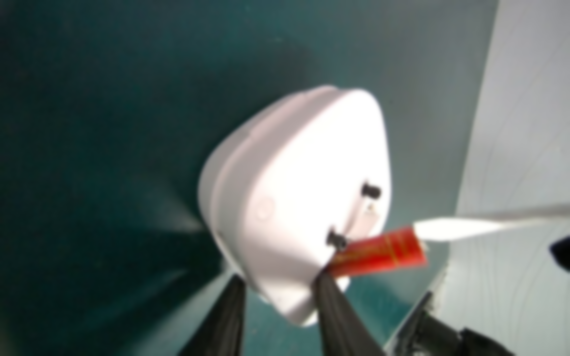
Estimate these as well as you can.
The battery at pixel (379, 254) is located two inches from the end effector's fingertips.
